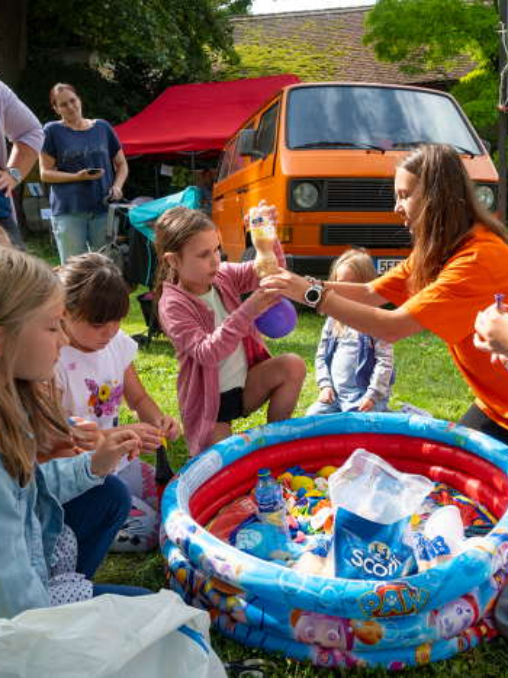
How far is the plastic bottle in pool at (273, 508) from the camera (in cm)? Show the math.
Endpoints: (262, 467), (279, 559)
Physical size ≈ 37.4 cm
Apparent size = √((279 - 262)² + (559 - 467)²) = 94 px
Focal length ≈ 650 px
Distance = focal length × physical size / apparent size = 650 × 37.4 / 94 = 258.6 cm
